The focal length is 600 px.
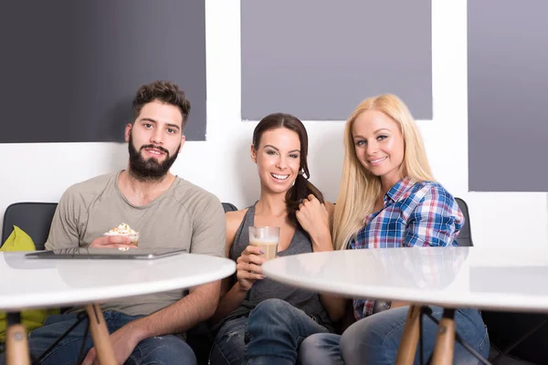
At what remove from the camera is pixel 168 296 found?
6.46 ft

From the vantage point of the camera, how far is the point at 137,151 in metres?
2.20

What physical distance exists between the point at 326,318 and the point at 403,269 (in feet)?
3.35

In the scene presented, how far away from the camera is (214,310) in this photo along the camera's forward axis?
190 cm

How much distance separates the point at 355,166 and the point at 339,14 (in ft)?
2.62

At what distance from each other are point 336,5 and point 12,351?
2.07 metres

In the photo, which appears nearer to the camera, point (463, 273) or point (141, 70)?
point (463, 273)

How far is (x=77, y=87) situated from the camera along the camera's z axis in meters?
2.52

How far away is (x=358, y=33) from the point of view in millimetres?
2627

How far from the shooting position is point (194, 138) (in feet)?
8.39

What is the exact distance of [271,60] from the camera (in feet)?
8.48

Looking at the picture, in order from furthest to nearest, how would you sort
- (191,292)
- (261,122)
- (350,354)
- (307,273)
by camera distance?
(261,122), (191,292), (350,354), (307,273)

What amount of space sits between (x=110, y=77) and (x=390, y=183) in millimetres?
1262

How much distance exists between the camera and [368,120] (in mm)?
2094

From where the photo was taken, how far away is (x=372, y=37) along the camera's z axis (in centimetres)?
263

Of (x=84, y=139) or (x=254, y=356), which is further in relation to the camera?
(x=84, y=139)

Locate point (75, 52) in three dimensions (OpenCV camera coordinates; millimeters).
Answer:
(-841, -551, 2521)

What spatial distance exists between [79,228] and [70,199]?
4.4 inches

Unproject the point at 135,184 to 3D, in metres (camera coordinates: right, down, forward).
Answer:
(-0.51, 0.01, 2.20)

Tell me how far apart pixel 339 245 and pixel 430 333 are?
77cm

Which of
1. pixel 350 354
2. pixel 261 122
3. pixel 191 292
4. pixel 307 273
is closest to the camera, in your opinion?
pixel 307 273

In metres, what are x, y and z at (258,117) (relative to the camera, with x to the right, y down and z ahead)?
(-0.07, -0.28, 2.58)

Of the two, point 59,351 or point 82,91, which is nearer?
point 59,351
